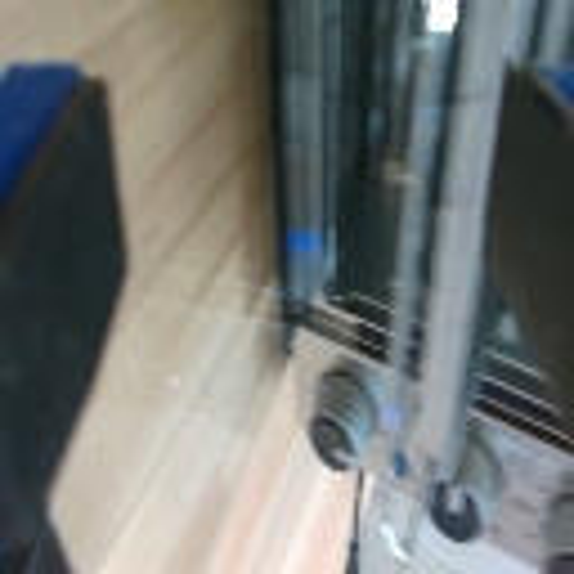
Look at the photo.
<question>Which is at a greater distance from the camera, the spot @ (302, 204) or the point at (168, 141)? Tell me briefly.</question>
<answer>I'd go with the spot @ (302, 204).</answer>
<question>Find the difference in distance from the camera, the point at (289, 482) versus the point at (320, 280). Tell me briefly.</question>
<answer>Around 117 millimetres deeper.</answer>
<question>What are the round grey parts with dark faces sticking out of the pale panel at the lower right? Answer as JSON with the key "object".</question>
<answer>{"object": "knobs"}</answer>
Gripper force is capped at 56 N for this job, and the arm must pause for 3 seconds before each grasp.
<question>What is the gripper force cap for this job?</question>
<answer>56 N</answer>
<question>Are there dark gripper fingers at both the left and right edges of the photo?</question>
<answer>Yes, a dark finger shows at each side.</answer>
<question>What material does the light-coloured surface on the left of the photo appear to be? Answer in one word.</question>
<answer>Wood</answer>
<question>The point at (334, 271) vs the point at (177, 181): is the first one farther from the camera?</question>
<answer>yes</answer>
